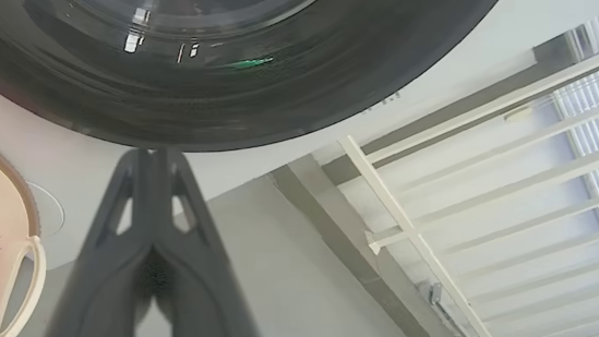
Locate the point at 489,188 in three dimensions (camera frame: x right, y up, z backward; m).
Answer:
(0.536, -0.046, -1.791)

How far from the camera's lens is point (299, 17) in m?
0.422

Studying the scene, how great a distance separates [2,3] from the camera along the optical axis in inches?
14.18

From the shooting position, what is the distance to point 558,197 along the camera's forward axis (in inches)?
71.84

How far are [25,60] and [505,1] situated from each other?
38.5 cm

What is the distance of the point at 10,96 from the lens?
40.7cm

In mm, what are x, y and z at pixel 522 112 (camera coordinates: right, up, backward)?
(579, 158, -1620)

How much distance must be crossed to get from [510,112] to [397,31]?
1.297 meters

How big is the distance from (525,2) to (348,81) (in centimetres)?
15.3

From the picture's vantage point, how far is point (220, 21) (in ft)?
1.452

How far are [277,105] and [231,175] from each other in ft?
0.420

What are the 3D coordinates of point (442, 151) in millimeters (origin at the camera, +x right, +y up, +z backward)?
(394, 58, -1700)

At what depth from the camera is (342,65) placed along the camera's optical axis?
0.427m

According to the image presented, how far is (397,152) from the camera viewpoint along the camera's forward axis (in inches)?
66.71

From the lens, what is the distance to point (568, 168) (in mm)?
1715

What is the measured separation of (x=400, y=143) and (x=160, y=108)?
51.12 inches

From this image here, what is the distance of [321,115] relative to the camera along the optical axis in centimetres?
45.2

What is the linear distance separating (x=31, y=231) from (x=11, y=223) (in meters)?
0.026
